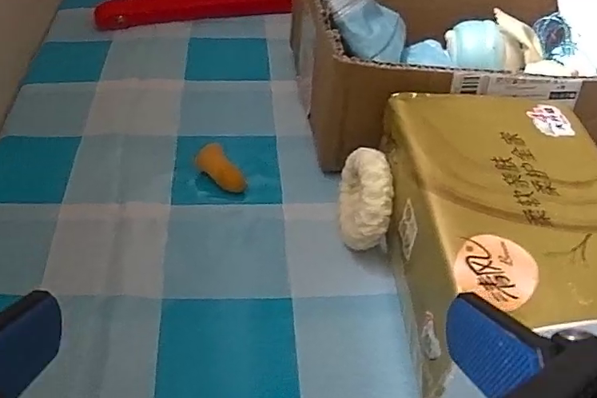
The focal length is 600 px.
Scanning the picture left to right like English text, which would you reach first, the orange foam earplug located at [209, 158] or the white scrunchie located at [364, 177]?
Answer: the orange foam earplug
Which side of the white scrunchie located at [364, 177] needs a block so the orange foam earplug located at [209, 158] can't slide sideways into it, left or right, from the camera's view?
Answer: left
